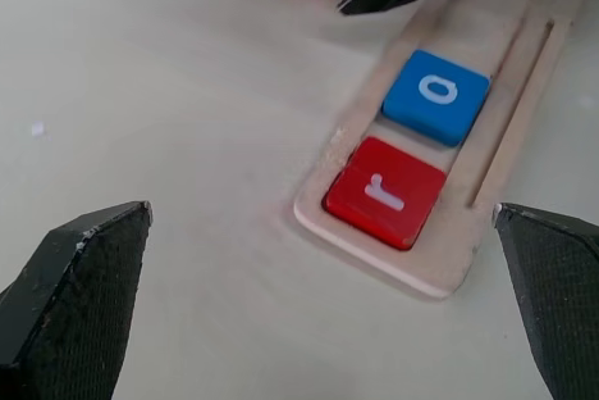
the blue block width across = 0.031 metres
